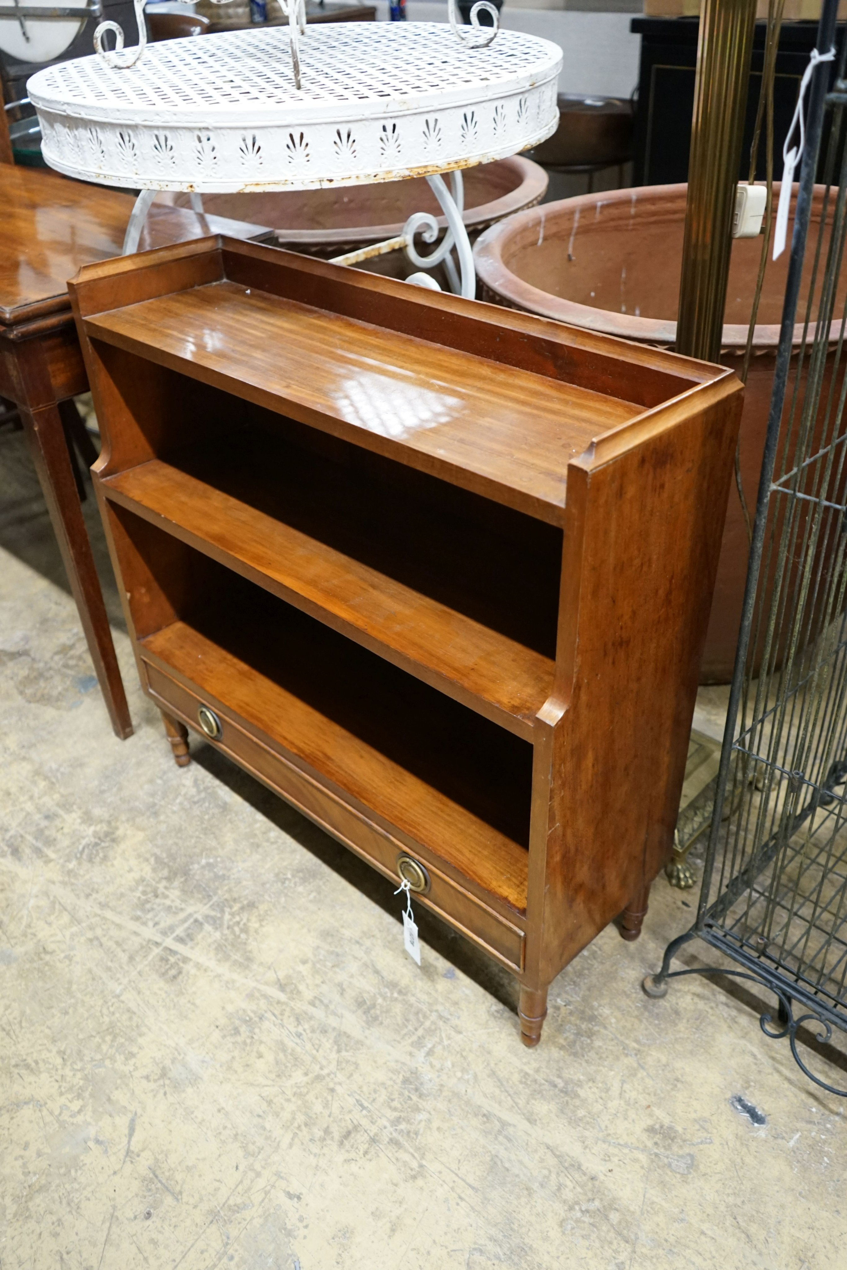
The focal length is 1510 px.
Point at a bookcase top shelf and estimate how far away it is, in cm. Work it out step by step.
Location: (387, 367)
Edge pixels: (88, 291), (713, 377)
Span in the image = sqrt((713 - 88)^2 + (377 - 291)^2) = 631 px
Physical span ≈ 79.8 cm
Depth = focal length * physical span / span in the image = 1510 * 79.8 / 631 = 191.0 cm
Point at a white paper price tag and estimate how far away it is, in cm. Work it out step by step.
Location: (409, 925)
Edge pixels: (404, 878), (418, 964)
Span in the image = sqrt((418 - 404)^2 + (964 - 878)^2) = 87 px
Physical span ≈ 12.3 cm
Depth = focal length * physical span / span in the image = 1510 * 12.3 / 87 = 213.5 cm
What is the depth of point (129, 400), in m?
2.283
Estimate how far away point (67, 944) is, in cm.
226.5
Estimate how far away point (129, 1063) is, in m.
2.086
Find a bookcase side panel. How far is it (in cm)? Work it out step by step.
Location: (630, 666)
Edge pixels: (549, 975), (681, 422)
Span in the image = sqrt((681 - 549)^2 + (975 - 422)^2) = 569 px
Physical span ≈ 67.5 cm
Depth = focal length * physical span / span in the image = 1510 * 67.5 / 569 = 179.1 cm
